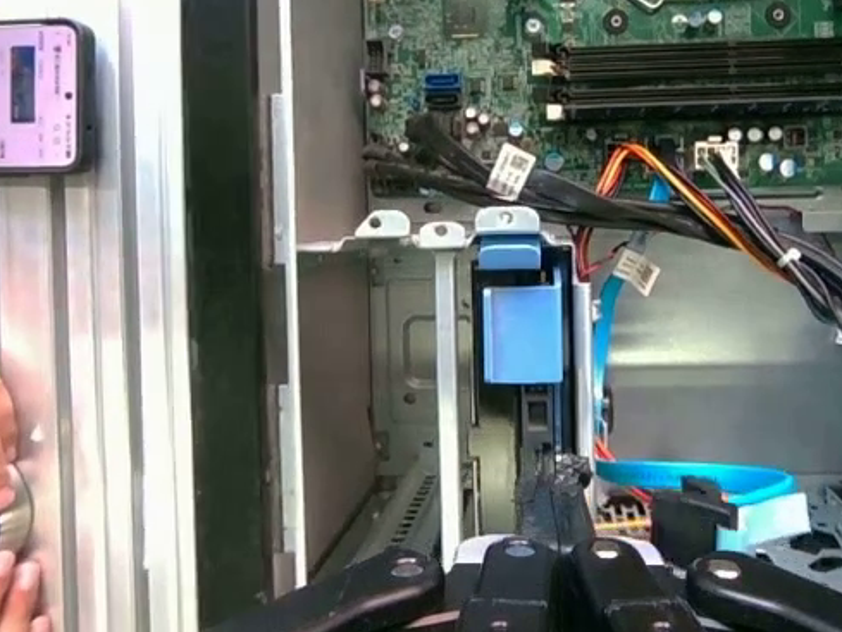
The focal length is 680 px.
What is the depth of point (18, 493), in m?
0.355
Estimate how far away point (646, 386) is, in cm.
33.8
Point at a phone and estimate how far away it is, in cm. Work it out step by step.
Pixel: (23, 71)
Edges: (25, 21), (25, 173)
Apparent span = 173 - 21 = 152 px
True span ~ 7.8 cm
Distance = focal length * true span / apparent span = 680 * 7.8 / 152 = 34.9 cm
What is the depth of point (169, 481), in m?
0.359
